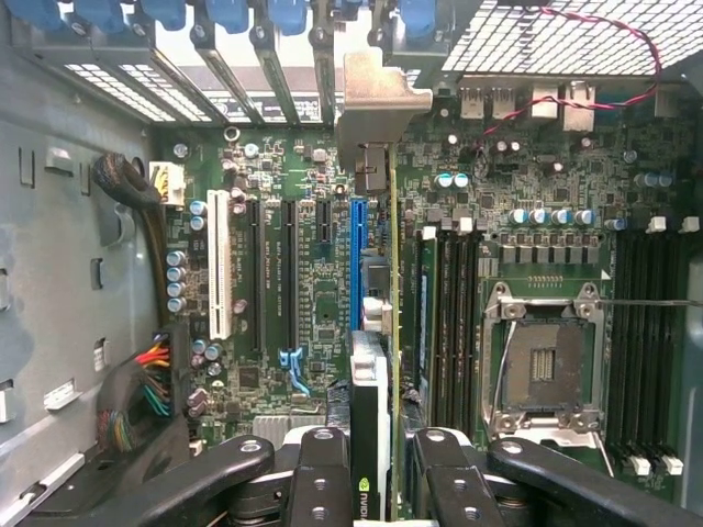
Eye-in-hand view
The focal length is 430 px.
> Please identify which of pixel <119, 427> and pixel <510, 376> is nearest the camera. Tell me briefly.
Of pixel <510, 376> and pixel <119, 427>, the one nearer the lens is pixel <119, 427>.
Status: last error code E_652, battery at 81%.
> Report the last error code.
E_652
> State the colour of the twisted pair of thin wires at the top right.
The twisted wires are red and black.
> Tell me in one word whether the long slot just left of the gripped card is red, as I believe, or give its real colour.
Blue
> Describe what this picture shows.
A two-fingered gripper holds a graphics card upright over a green motherboard inside an open metal computer case.
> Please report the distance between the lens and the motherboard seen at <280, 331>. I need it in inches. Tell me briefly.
Looking through the camera, the motherboard seen at <280, 331> is about 10 inches away.
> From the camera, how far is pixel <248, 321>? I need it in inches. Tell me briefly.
The camera is separated from pixel <248, 321> by 10 inches.
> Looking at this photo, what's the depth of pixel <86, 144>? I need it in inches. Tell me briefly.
Relative to the camera, pixel <86, 144> sits at a depth of 8 inches.
